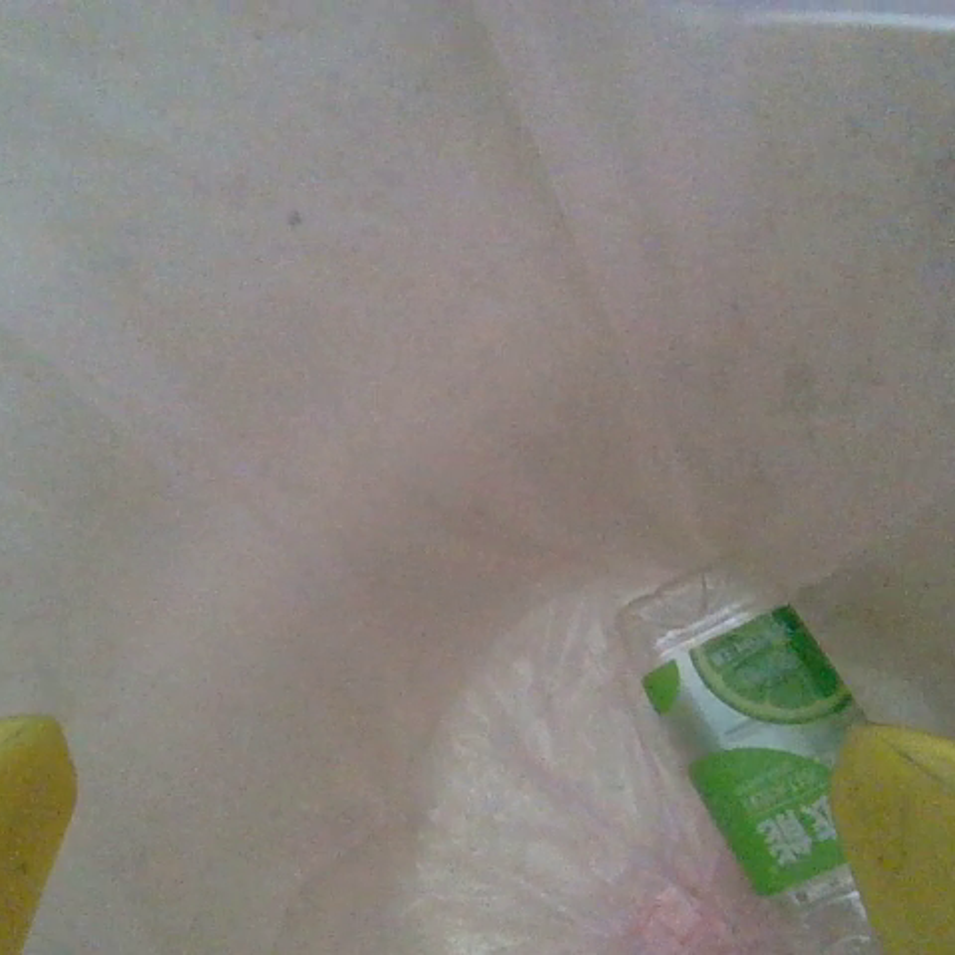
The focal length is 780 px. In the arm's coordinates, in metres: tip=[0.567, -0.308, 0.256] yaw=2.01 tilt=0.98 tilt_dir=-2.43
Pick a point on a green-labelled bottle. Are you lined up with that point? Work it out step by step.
Green-labelled bottle: at (757, 766)
Going straight down, the gripper lands at: (683, 827)
Error right in the image ≈ 0.030 m
Error up in the image ≈ 0.015 m
Image right, in the arm's axes = (cos(yaw), sin(yaw)) = (cos(2.01), sin(2.01)) = (-0.425, 0.905)
Image up, in the arm's axes = (-sin(yaw), cos(yaw)) = (-0.905, -0.425)
Move = error right × image right + error up × image up = 0.030 × (-0.425, 0.905) + 0.015 × (-0.905, -0.425) = (-0.026, 0.021) m
Target = tip + move = (0.567, -0.308) + (-0.026, 0.021) = (0.541, -0.287) m
Length of the move = √((-0.026)² + 0.021²) = 0.033 m
Lined up (within 0.02 m)? 0.033 ≥ 0.02, so no
